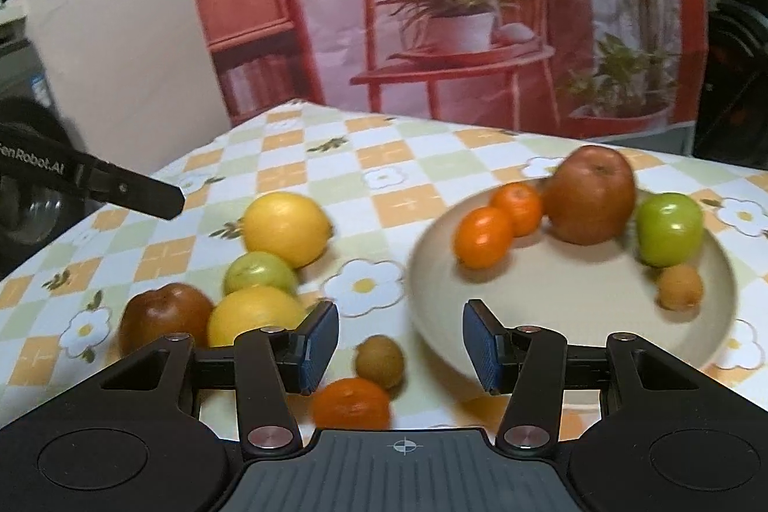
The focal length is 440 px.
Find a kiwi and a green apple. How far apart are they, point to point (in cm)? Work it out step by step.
Kiwi: pixel (380, 361), depth ≈ 20.1 cm
Green apple: pixel (669, 229), depth ≈ 21.8 cm
Offset in the image plane ≈ 17.7 cm
Depth offset = 21.8 − 20.1 = 1.7 cm
Total distance = √(offset in the image plane² + depth offset²) = √(17.7² + 1.7²) = 17.8 cm
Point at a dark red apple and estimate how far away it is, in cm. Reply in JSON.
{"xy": [164, 316], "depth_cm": 20.0}
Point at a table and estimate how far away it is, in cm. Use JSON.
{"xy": [478, 150], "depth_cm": 43.4}
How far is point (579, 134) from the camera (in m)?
1.029
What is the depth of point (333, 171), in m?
0.437
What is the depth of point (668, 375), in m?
0.071
